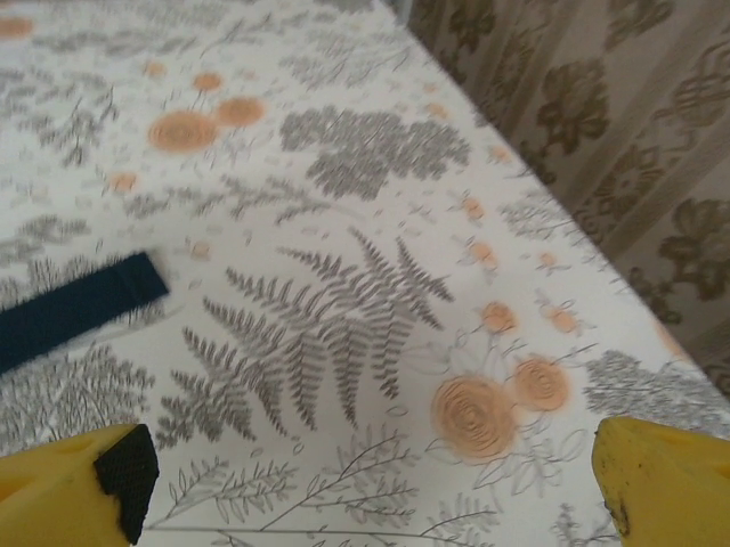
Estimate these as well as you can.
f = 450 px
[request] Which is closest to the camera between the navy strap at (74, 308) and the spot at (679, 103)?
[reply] The navy strap at (74, 308)
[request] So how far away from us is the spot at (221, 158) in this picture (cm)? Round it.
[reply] 27 cm
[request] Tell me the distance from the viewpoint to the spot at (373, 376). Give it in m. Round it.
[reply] 0.21 m
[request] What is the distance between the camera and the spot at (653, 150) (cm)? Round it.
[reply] 28 cm
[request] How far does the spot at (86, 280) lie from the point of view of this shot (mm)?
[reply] 208 mm
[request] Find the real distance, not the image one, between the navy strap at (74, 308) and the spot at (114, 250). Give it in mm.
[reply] 36 mm
